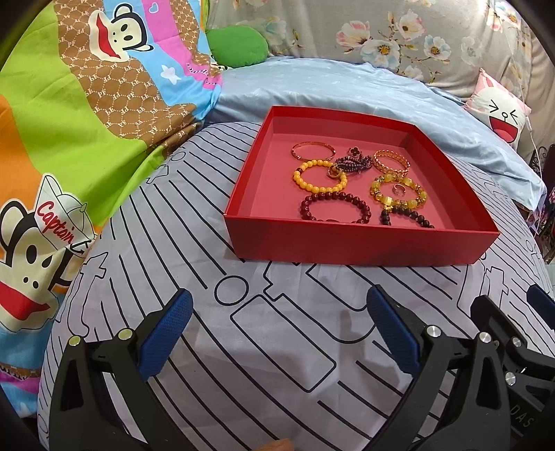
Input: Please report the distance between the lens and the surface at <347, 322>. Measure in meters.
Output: The camera is 0.13 meters from the surface at <347, 322>.
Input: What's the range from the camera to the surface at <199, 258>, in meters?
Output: The camera is 0.17 meters from the surface at <199, 258>.
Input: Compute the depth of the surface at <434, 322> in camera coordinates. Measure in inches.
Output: Somewhere near 5 inches.
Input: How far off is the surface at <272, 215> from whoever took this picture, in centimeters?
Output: 20 centimeters from the camera.
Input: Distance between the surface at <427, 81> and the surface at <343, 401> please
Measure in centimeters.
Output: About 143 centimeters apart.
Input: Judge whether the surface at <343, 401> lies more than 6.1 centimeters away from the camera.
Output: yes
